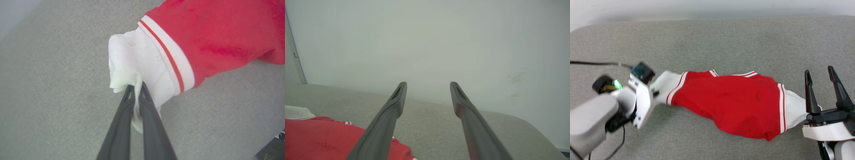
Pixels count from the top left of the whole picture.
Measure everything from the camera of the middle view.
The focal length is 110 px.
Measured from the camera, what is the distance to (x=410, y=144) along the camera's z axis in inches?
9.92

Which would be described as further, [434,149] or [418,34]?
[418,34]

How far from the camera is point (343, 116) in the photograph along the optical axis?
12.44 inches

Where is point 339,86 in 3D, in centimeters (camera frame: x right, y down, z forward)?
(-60.1, 5.3, 73.0)

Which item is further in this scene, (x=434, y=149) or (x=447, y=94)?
(x=447, y=94)

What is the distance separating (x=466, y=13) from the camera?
1.558 ft

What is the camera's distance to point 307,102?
36.7 centimetres

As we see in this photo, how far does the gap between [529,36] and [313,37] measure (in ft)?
3.926

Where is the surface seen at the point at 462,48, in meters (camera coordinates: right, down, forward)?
(0.170, -0.147, 0.521)

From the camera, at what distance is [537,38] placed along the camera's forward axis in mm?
452

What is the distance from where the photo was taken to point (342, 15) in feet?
1.898

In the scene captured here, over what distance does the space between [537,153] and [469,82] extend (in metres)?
0.358

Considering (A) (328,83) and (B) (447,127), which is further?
(A) (328,83)

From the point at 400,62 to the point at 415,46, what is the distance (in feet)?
0.398

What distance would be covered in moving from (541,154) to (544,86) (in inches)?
16.19

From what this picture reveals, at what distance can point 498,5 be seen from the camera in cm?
44.4

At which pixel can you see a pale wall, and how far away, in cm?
(427, 40), 53.8 cm

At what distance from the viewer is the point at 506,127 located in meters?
0.344
